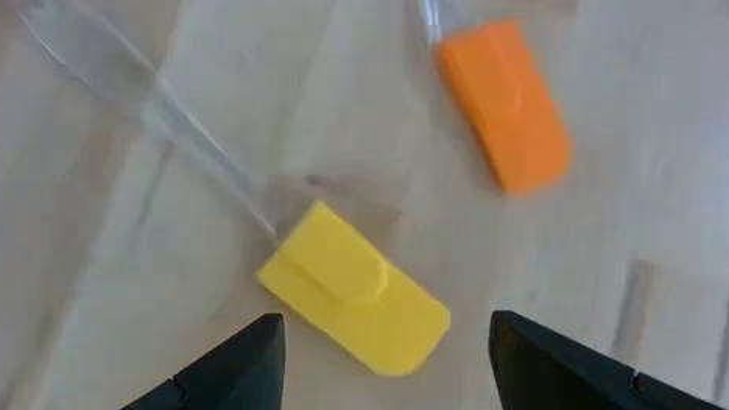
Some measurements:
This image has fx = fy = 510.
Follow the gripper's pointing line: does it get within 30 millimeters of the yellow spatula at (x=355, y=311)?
yes
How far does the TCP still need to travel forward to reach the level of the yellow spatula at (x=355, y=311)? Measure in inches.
It's 1.8 inches.
